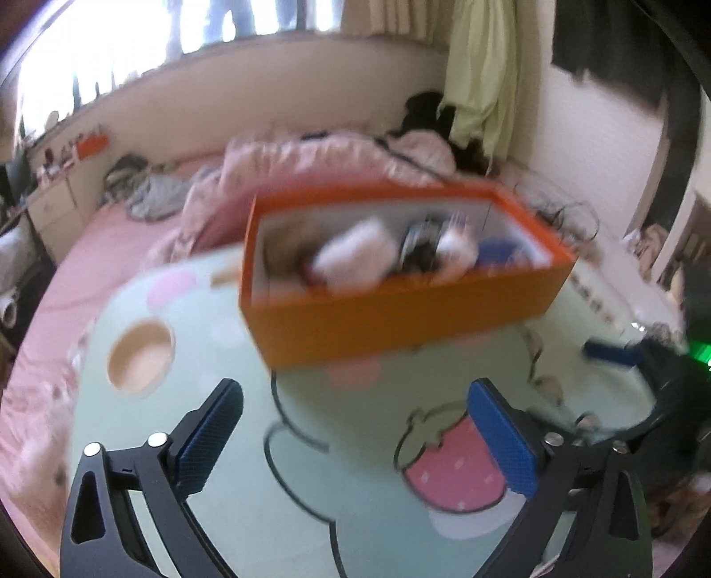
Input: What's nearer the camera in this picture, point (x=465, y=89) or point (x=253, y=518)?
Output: point (x=253, y=518)
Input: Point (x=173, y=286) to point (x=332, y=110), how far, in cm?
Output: 122.8cm
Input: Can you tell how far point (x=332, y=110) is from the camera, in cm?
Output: 106.7cm
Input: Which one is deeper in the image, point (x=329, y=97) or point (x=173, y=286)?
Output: point (x=329, y=97)
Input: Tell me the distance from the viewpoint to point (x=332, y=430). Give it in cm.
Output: 14.5cm
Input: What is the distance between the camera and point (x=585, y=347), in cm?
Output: 17.1cm
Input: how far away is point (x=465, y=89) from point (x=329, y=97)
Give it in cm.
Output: 63.3cm
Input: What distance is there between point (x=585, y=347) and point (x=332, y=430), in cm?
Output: 21.4cm
